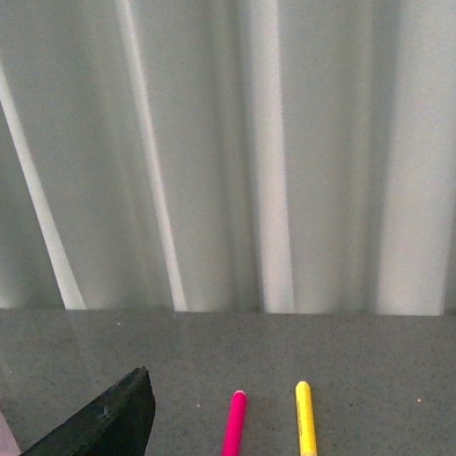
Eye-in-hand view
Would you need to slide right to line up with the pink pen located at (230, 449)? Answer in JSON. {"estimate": false}
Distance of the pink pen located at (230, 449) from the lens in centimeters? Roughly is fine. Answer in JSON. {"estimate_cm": 43}
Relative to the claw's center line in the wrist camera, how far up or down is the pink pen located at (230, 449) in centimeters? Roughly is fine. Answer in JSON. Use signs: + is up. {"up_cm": -28}
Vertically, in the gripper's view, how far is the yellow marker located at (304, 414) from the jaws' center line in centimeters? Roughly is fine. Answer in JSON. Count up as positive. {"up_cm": -28}
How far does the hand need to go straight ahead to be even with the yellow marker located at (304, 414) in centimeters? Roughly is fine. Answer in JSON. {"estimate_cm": 26}
